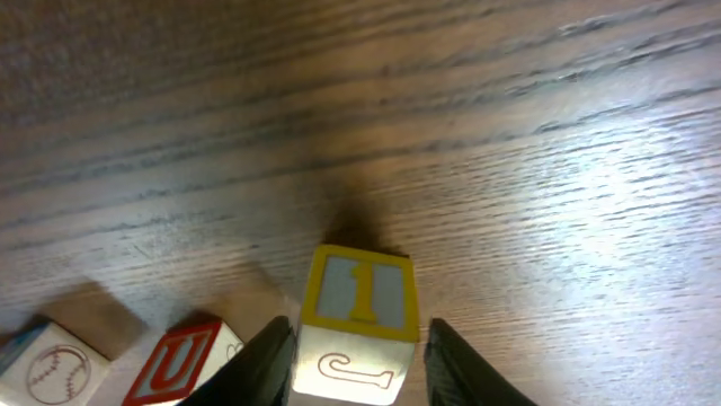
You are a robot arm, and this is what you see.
Q: distance camera the spot at column 471, row 379
Give it in cm. Tell me briefly.
A: 6.3 centimetres, roughly.
Q: distance camera the spot at column 534, row 150
Give it in cm. Tell me briefly.
A: 9.1 centimetres, roughly.
Q: distance camera the spot at column 551, row 25
Give it in cm. Tell me briefly.
A: 7.7 centimetres, roughly.
Q: distance camera the spot at column 317, row 158
Give it in cm. Tell me briefly.
A: 9.7 centimetres, roughly.
Q: distance camera the spot at column 614, row 158
Give it in cm. Tell me briefly.
A: 9.1 centimetres, roughly.
